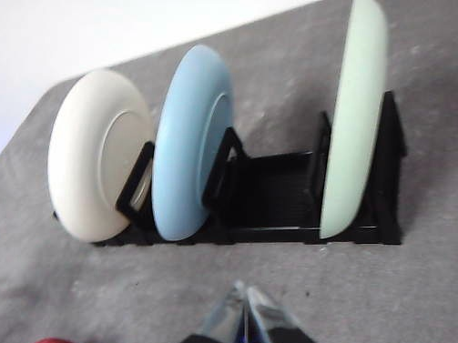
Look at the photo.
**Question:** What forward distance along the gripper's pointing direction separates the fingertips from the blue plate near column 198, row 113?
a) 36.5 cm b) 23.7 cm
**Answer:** b

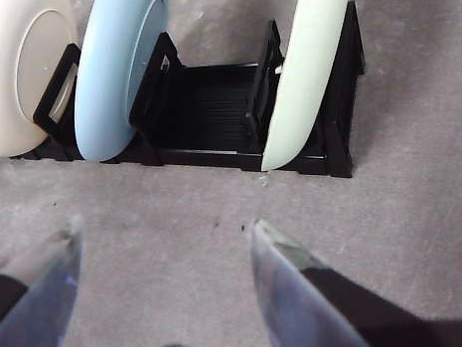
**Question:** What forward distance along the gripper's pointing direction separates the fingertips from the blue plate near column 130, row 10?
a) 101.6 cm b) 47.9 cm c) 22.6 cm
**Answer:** c

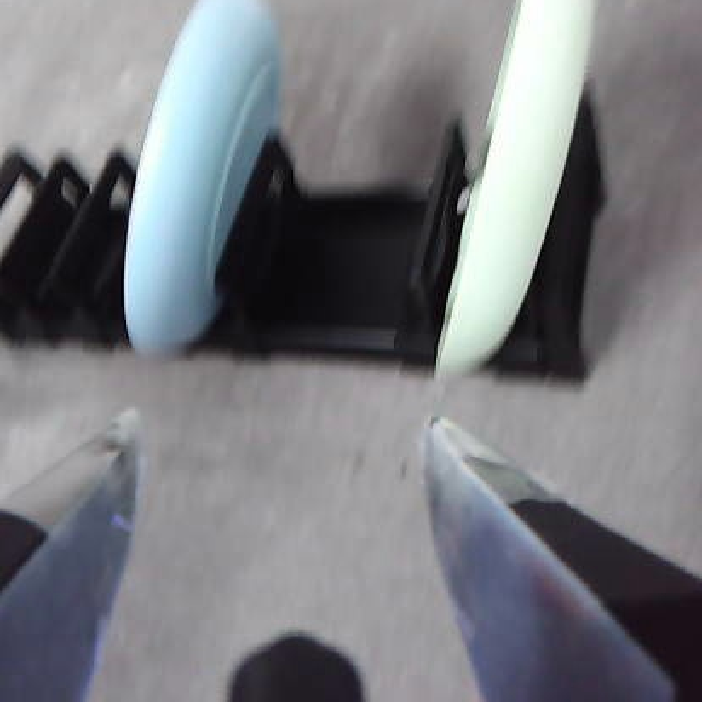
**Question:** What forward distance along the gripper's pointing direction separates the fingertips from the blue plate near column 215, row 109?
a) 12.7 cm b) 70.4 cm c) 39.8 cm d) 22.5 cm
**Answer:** d

